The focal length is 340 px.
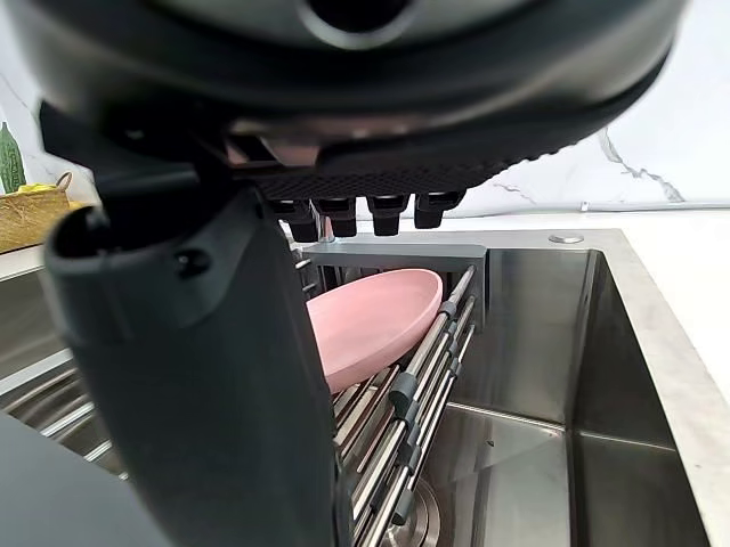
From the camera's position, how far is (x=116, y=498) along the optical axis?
12.5cm

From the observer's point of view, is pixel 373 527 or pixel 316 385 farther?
pixel 373 527

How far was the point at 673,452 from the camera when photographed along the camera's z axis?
12.7cm

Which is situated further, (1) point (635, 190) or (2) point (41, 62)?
(1) point (635, 190)

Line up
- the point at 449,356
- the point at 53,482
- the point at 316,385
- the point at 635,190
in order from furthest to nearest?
the point at 635,190, the point at 449,356, the point at 53,482, the point at 316,385

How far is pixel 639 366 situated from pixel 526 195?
0.304 m

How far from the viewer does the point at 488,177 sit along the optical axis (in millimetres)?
70

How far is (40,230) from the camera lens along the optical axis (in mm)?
740

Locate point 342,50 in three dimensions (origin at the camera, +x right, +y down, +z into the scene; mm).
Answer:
(-3, -27, 40)

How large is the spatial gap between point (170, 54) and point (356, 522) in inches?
6.28

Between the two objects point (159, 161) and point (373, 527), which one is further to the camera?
point (373, 527)

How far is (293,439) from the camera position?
65 millimetres

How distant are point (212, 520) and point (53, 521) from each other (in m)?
0.107

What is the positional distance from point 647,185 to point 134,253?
481 millimetres

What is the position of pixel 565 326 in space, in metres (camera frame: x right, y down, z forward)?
(0.176, 0.043, 0.312)

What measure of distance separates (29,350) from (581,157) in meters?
0.793

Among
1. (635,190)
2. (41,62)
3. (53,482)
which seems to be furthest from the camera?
(635,190)

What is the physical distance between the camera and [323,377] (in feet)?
0.256

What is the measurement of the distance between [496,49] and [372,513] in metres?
0.174

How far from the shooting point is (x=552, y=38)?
4.1 centimetres

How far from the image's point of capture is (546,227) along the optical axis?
393 mm

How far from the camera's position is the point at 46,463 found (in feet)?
0.459

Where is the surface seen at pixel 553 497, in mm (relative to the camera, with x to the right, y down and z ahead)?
(164, 195, 307)
